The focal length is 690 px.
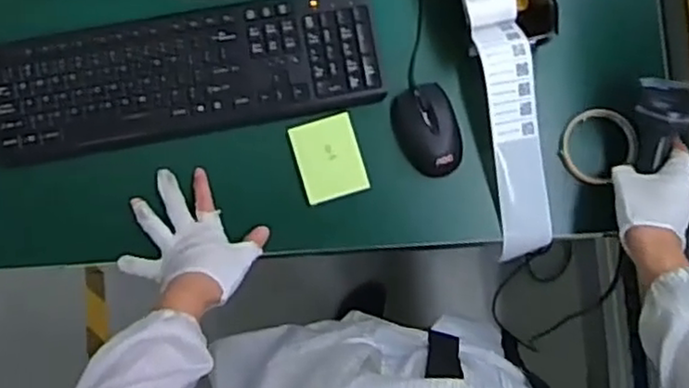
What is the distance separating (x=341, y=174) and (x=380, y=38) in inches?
6.60

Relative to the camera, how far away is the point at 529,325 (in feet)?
5.09

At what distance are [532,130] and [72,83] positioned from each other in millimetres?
523

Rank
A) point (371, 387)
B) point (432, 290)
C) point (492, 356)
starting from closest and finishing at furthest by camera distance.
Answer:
1. point (371, 387)
2. point (492, 356)
3. point (432, 290)

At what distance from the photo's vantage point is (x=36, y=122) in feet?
2.59

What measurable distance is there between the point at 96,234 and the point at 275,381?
28.0 centimetres

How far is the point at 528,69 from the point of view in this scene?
0.77 m

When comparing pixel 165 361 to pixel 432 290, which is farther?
pixel 432 290

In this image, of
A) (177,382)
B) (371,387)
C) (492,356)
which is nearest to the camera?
(371,387)

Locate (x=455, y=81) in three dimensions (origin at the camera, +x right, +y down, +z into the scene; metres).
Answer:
(0.132, -0.134, 0.822)

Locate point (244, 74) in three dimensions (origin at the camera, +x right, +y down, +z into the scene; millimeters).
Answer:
(-115, -137, 796)

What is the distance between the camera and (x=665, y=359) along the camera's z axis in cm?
61.3

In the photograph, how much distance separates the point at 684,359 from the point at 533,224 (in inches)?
9.48

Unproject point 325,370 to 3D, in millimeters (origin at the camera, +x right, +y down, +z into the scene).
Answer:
(-17, 159, 622)

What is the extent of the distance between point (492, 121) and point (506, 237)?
0.14 meters

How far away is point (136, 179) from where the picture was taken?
2.617 feet

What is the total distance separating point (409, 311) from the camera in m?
1.55

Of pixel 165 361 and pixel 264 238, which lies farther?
pixel 264 238

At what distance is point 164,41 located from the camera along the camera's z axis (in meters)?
0.79

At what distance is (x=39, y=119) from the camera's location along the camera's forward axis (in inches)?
31.04

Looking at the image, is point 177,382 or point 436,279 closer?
point 177,382

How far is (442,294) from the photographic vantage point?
1.57 m

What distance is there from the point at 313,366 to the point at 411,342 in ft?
0.32
